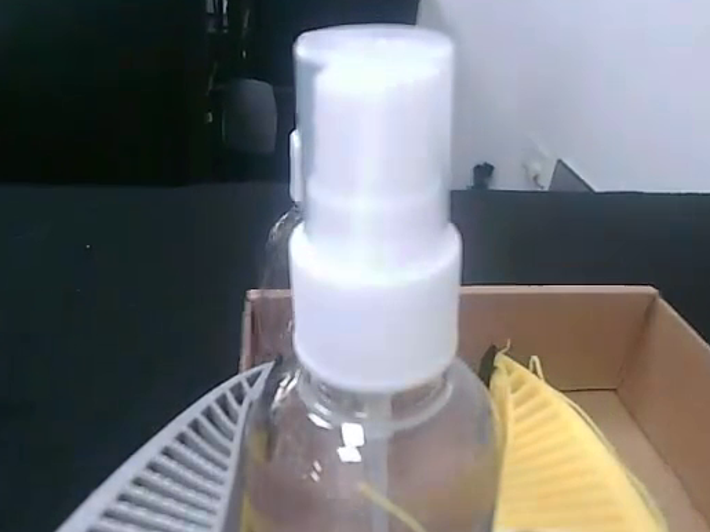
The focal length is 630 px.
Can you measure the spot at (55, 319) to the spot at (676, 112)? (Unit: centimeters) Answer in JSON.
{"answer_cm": 98.6}
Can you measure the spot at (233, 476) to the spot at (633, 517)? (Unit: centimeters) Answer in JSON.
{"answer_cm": 5.7}
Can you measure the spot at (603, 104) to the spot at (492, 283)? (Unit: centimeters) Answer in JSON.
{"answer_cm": 94.3}
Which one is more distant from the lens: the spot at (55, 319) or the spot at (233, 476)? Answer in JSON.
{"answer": "spot at (55, 319)"}
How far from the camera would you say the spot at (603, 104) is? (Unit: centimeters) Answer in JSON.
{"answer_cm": 115.7}
